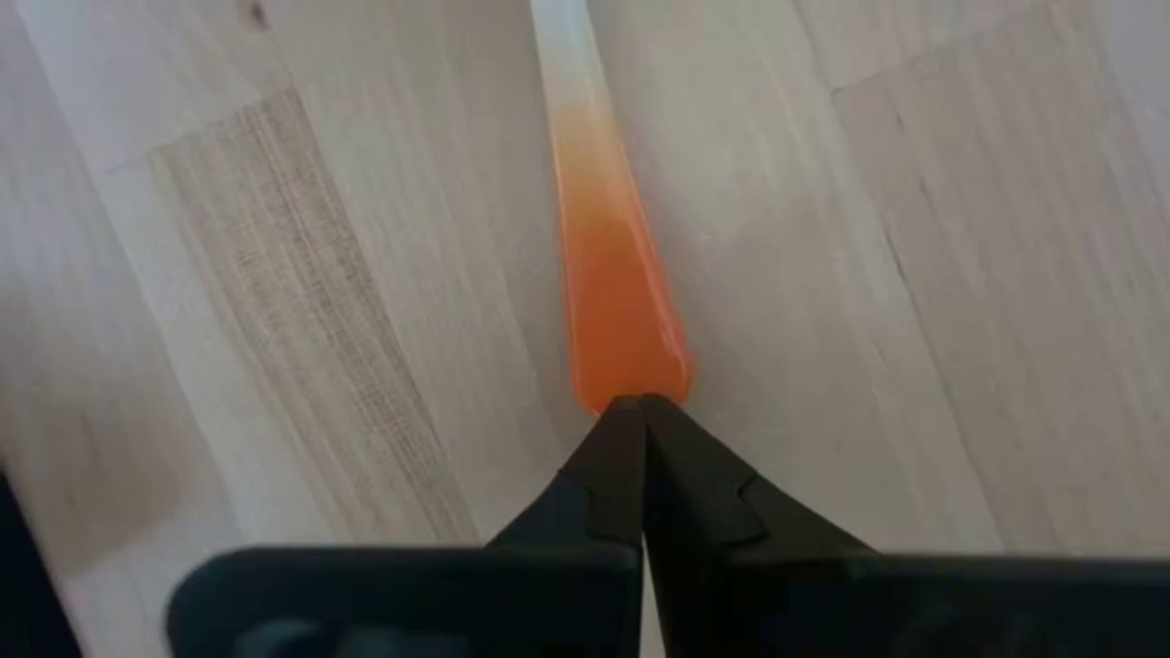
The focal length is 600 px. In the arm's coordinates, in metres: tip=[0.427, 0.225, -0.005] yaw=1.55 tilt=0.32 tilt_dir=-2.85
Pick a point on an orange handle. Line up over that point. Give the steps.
Orange handle: pixel (627, 373)
Going straight down, the gripper lands at: (641, 429)
Error right in the image ≈ -0.002 m
Error up in the image ≈ 0.011 m
Image right, in the arm's axes = (cos(yaw), sin(yaw)) = (cos(1.55), sin(1.55)) = (0.021, 1.000)
Image up, in the arm's axes = (-sin(yaw), cos(yaw)) = (-1.000, 0.021)
Move = error right × image right + error up × image up = -0.002 × (0.021, 1.000) + 0.011 × (-1.000, 0.021) = (-0.011, -0.002) m
Target = tip + move = (0.427, 0.225) + (-0.011, -0.002) = (0.416, 0.223) m
Distance to move = √((-0.011)² + (-0.002)²) = 0.011 m
Lined up before moving (within 0.02 m)? 0.011 < 0.02, so yes
